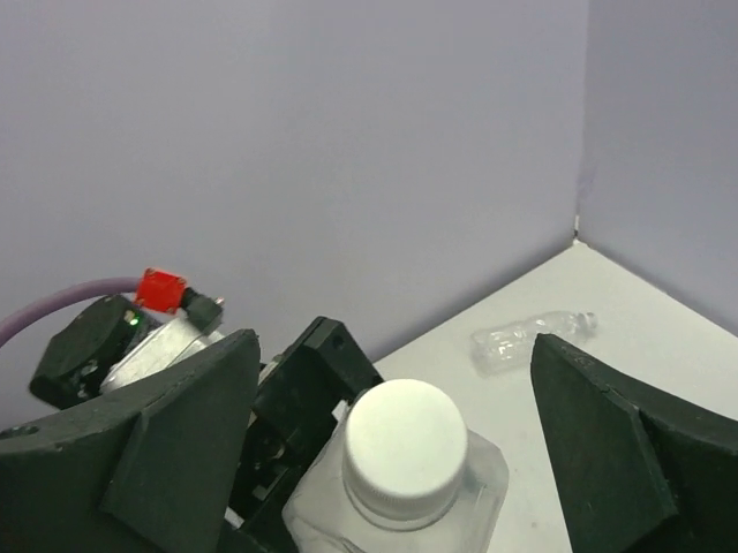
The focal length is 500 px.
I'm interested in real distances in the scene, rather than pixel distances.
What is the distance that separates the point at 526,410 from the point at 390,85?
49.6cm

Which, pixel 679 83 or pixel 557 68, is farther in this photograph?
pixel 557 68

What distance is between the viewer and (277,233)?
66.8 cm

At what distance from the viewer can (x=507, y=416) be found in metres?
0.749

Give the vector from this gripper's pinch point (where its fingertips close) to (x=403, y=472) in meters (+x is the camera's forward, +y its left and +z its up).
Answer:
(0.003, -0.003, -0.042)

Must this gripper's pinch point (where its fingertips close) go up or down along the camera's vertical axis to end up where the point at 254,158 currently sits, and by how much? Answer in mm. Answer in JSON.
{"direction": "up", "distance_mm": 157}

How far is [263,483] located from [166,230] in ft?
1.330

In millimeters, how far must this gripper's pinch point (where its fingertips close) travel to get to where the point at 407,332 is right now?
758

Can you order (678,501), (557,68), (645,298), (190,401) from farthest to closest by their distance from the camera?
1. (645,298)
2. (557,68)
3. (190,401)
4. (678,501)

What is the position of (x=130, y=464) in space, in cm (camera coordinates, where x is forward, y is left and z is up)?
(8.1, 3.7, -3.0)

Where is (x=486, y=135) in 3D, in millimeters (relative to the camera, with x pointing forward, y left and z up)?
(756, -180, 217)

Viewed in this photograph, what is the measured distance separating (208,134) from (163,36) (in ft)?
0.339

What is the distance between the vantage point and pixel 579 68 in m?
0.781

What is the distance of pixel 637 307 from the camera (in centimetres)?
85.1

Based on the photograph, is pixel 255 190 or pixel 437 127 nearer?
pixel 255 190

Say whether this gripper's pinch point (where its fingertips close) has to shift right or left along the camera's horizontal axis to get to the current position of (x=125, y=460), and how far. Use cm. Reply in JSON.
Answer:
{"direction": "left", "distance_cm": 4.5}

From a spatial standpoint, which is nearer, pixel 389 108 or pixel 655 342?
pixel 389 108

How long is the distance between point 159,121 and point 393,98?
0.932 feet

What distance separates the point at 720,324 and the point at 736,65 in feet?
1.370

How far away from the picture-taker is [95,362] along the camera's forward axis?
0.273 meters

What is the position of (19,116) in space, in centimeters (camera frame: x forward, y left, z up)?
(47.5, 31.9, 14.6)

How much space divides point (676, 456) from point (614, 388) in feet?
0.088

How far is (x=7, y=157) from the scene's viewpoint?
486mm

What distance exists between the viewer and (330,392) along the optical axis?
0.924ft

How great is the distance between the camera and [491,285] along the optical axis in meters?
0.955

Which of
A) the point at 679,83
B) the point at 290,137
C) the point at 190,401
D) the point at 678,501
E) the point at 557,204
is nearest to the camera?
the point at 678,501

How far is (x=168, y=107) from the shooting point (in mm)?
528
